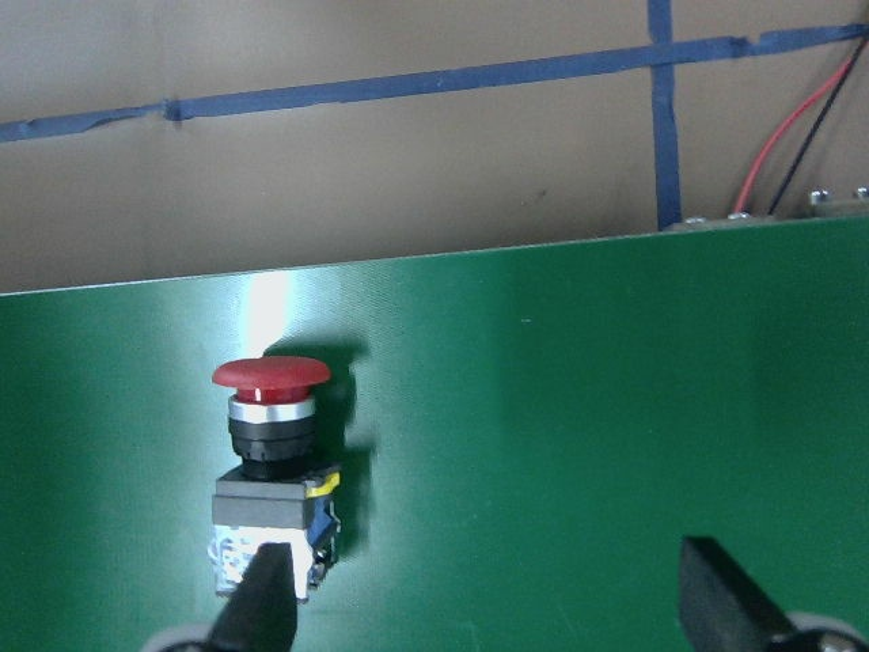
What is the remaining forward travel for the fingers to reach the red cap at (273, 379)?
approx. 5.8 centimeters
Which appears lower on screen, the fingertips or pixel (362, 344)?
the fingertips
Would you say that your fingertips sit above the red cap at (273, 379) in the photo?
no
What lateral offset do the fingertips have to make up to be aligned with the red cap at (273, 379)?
left: 6.7 centimeters
